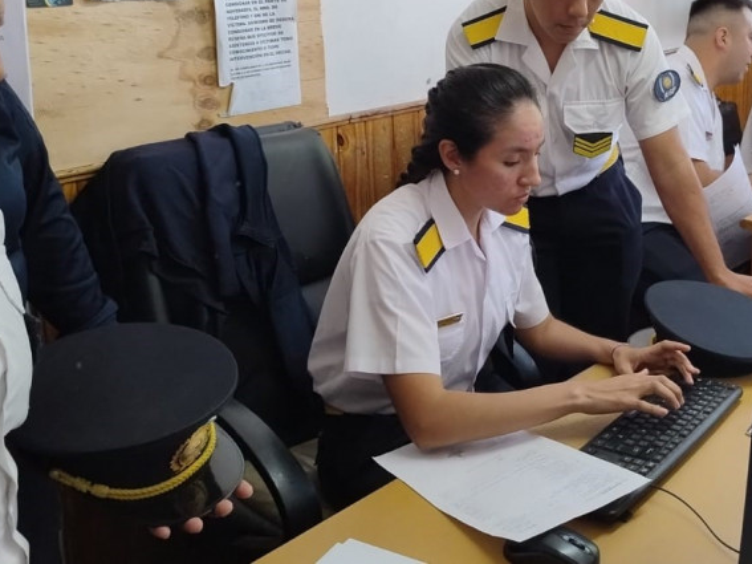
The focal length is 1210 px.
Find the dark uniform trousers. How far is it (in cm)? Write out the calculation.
Pixel: (589, 251)
Edges: (589, 333), (594, 177)
Span in the image = sqrt((594 - 589)**2 + (333 - 177)**2) = 156 px
Physical span ~ 28.0 cm
Distance = focal length * physical span / span in the image = 1210 * 28.0 / 156 = 217.2 cm
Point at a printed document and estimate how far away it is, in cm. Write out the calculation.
Pixel: (511, 483)
Edges: (377, 459), (645, 483)
Span in the image = sqrt((645 - 377)**2 + (483 - 459)**2) = 269 px
Physical span ~ 30.3 cm
Distance = focal length * physical span / span in the image = 1210 * 30.3 / 269 = 136.3 cm
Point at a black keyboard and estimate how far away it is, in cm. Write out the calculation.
Pixel: (661, 438)
Edges: (588, 515), (730, 384)
Span in the image = sqrt((730 - 588)**2 + (515 - 384)**2) = 193 px
Physical span ~ 23.1 cm
Distance = focal length * physical span / span in the image = 1210 * 23.1 / 193 = 144.8 cm
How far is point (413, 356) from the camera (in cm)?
148.1
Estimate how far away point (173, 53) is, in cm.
198.4
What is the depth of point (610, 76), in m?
2.142
